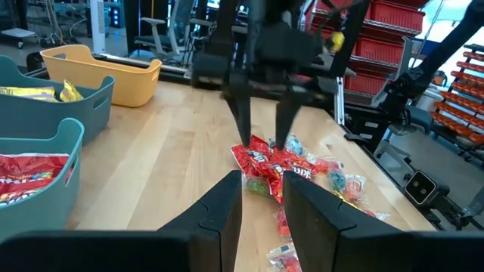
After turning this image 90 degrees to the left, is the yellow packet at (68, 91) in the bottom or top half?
Bottom.
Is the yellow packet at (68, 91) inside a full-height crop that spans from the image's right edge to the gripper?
No.
